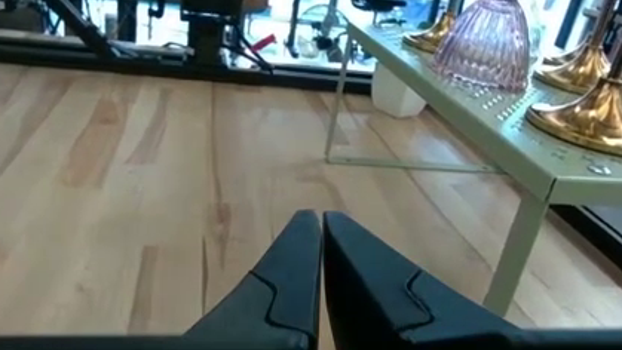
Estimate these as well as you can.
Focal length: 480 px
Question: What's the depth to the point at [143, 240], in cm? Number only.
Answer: 36.1

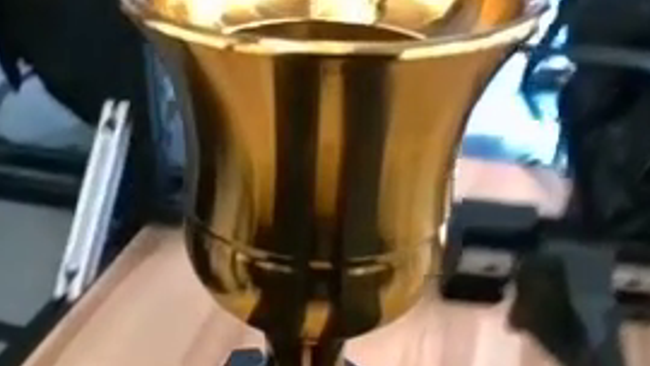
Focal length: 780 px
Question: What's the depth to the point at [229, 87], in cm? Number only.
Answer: 6.6

